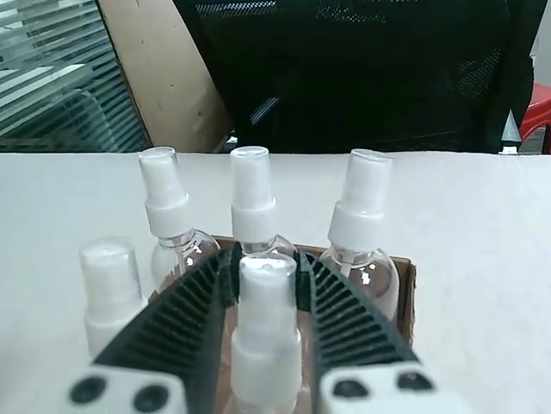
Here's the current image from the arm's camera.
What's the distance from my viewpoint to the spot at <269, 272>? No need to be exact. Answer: 5 inches
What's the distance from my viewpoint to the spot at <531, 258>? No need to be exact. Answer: 14 inches
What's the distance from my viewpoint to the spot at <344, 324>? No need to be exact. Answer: 4 inches
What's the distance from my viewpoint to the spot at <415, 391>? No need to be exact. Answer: 3 inches
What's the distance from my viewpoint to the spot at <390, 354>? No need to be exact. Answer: 3 inches
